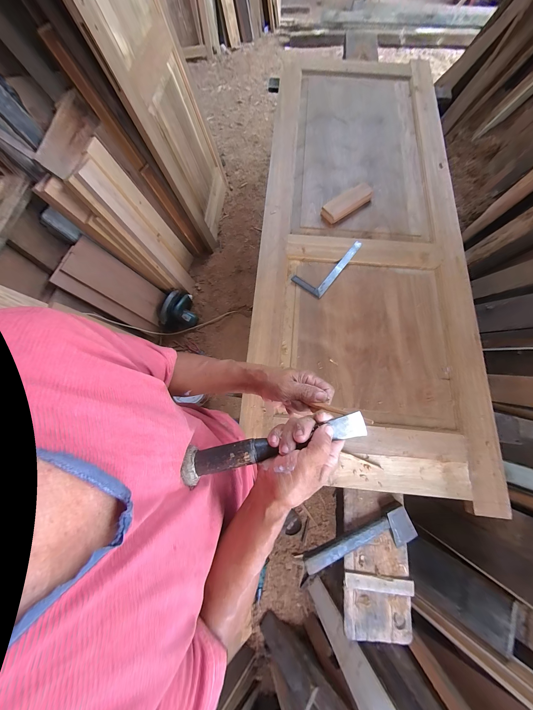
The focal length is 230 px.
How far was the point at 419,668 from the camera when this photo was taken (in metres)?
0.756

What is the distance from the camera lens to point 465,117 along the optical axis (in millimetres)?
1438

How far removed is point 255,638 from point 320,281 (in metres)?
1.652

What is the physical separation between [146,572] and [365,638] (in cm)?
81.3

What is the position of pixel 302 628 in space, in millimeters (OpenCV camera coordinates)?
(160, 1208, 1034)

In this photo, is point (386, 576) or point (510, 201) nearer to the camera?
point (386, 576)

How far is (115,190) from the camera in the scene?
1.065 m

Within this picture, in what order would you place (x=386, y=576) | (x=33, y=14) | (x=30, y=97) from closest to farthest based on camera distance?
(x=386, y=576) → (x=33, y=14) → (x=30, y=97)

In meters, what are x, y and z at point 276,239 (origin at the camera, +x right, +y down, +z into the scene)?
(0.039, -0.457, 0.928)

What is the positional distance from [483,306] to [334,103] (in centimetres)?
123.4

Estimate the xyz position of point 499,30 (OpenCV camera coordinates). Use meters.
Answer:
(1.406, -1.956, 1.412)

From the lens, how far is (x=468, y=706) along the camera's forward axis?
0.674 m

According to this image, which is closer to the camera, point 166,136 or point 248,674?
point 248,674

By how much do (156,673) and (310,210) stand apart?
3.981 ft

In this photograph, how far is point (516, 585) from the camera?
653mm

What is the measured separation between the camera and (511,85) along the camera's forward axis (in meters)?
1.243

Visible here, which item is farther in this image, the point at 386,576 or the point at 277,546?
the point at 277,546

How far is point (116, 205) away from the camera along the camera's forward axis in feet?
3.617

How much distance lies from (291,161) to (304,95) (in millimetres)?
470

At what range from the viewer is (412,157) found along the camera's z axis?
109.8 centimetres

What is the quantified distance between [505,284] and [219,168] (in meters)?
1.962

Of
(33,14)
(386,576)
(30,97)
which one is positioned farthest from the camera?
(30,97)

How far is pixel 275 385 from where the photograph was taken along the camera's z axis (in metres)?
0.363
